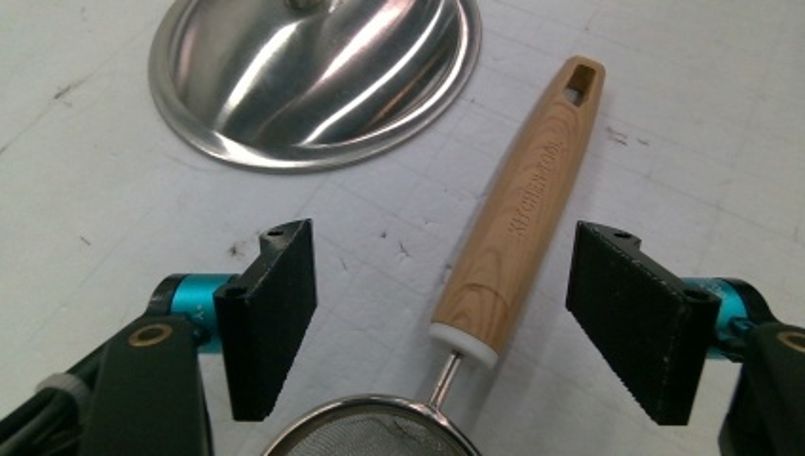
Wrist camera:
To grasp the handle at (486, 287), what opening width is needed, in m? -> ~0.022 meters.
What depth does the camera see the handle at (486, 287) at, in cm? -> ~11.4 centimeters.
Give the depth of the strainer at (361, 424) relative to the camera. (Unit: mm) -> ~112 millimeters.
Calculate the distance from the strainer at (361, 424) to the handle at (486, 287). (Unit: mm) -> ~51 millimeters.
